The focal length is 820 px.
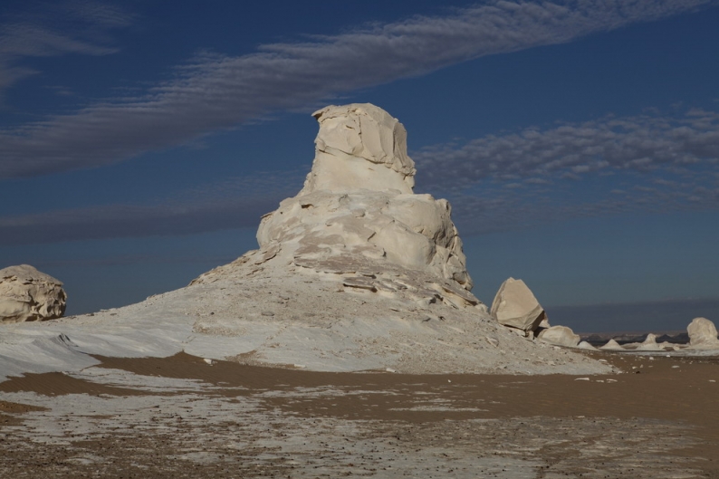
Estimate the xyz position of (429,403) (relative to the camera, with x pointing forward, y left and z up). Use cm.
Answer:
(1617, -139, -324)

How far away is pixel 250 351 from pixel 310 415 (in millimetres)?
8619

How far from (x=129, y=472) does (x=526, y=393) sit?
11.4m

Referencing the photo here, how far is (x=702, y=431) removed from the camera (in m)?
13.0

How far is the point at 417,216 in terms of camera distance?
1352 inches

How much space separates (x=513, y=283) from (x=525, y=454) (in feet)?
96.0

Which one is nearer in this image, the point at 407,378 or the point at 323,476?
the point at 323,476

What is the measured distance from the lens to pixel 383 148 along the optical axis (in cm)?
3875

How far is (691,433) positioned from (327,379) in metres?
9.31

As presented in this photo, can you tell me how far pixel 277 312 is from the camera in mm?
25544

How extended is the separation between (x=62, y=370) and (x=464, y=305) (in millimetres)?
18008

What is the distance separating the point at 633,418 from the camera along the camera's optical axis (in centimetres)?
1455

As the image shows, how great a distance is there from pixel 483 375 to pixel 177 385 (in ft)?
29.4

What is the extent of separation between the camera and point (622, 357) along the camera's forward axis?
34.9m

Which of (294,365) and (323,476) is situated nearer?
(323,476)

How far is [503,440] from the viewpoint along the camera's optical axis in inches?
465

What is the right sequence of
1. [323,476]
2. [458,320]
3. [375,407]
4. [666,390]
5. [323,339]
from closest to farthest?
[323,476], [375,407], [666,390], [323,339], [458,320]

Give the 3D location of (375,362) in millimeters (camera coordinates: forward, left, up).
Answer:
(22922, -443, -3445)

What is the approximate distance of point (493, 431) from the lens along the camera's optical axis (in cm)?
1277

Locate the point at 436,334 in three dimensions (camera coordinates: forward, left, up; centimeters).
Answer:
(2652, -248, -308)

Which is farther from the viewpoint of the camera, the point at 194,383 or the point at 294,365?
the point at 294,365

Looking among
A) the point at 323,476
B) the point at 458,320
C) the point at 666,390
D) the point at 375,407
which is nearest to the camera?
the point at 323,476

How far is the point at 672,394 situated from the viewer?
19.0 metres
